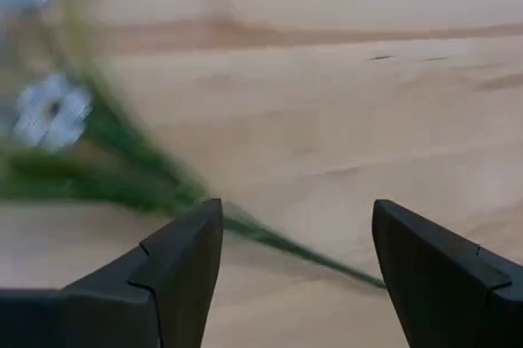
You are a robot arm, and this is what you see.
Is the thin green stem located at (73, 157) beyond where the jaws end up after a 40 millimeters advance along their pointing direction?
Yes.
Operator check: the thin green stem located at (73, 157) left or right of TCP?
Left.
